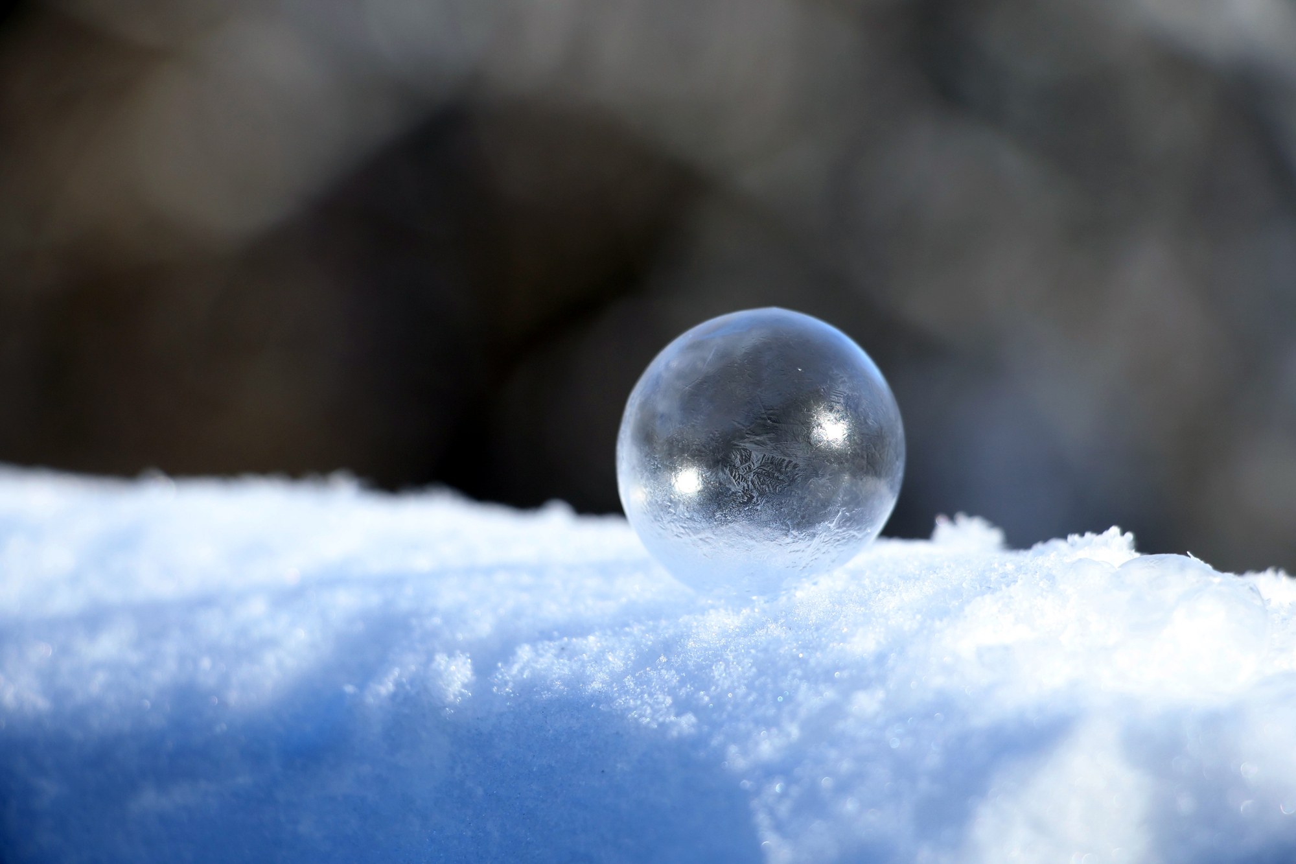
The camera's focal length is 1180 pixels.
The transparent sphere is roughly 40 millimetres across.
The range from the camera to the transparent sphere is 160 millimetres.
